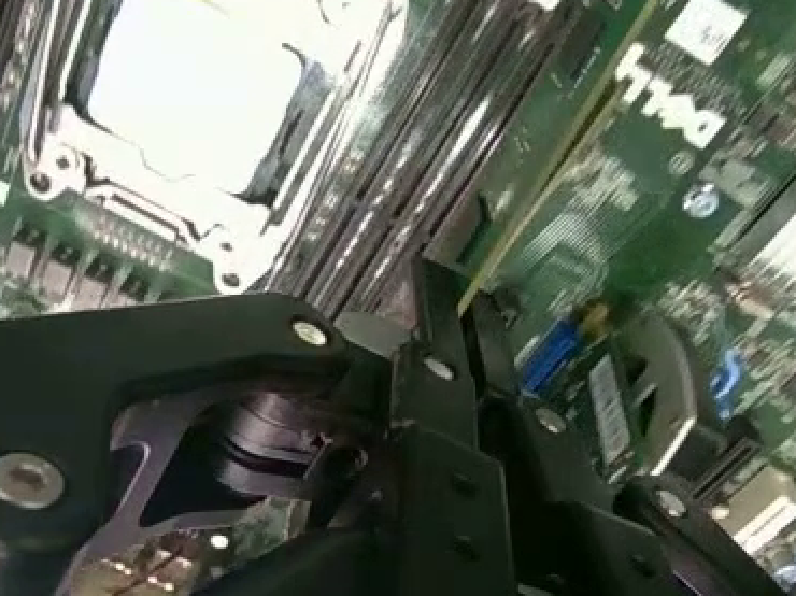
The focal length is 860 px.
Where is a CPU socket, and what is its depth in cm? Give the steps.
Location: (216, 52)
Endpoints: (45, 24), (354, 127)
Apparent size = √((354 − 45)² + (127 − 24)²) = 326 px
Physical size ≈ 7.6 cm
Distance = focal length × physical size / apparent size = 860 × 7.6 / 326 = 20.0 cm
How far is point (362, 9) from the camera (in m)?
0.190
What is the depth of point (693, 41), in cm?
19.0
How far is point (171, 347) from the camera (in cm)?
10.1
